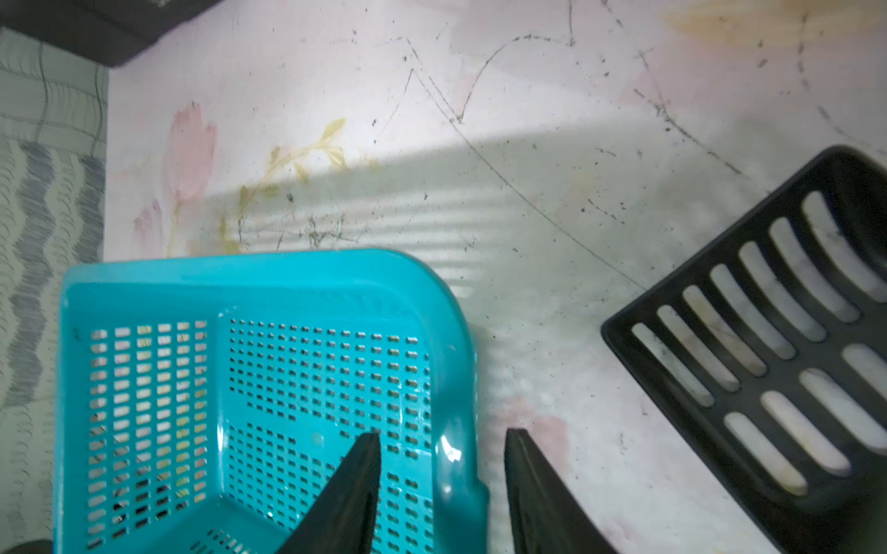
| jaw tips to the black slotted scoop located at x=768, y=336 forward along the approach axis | 4.3 centimetres |
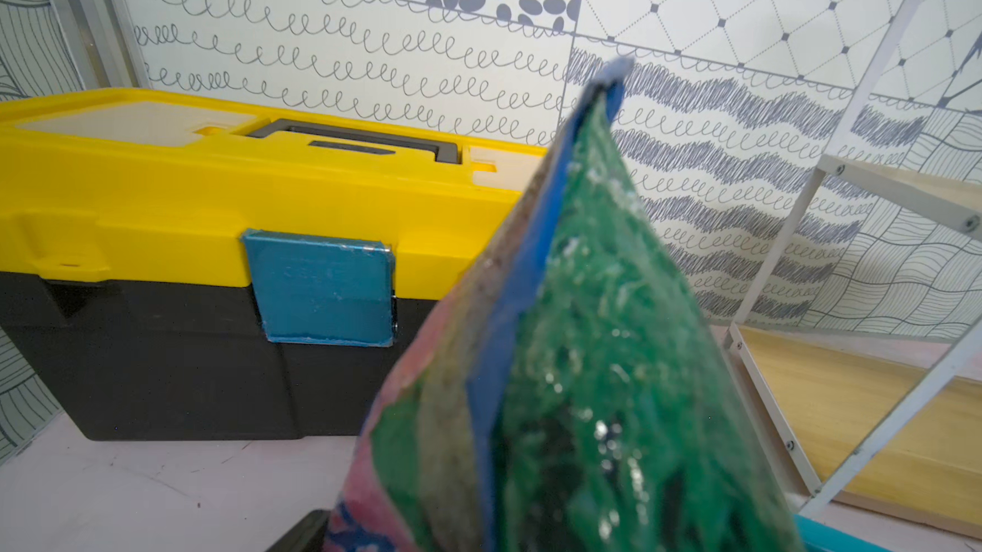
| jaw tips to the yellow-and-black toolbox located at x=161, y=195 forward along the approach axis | 10.7 centimetres |
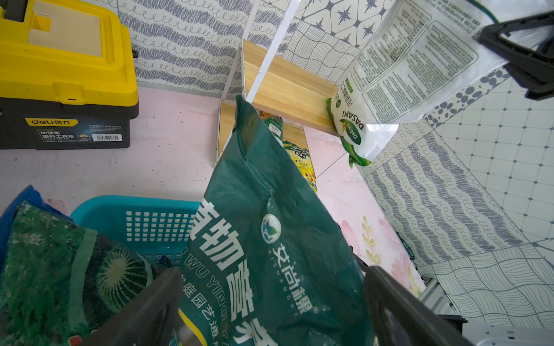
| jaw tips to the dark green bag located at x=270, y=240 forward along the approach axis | 3.2 centimetres |
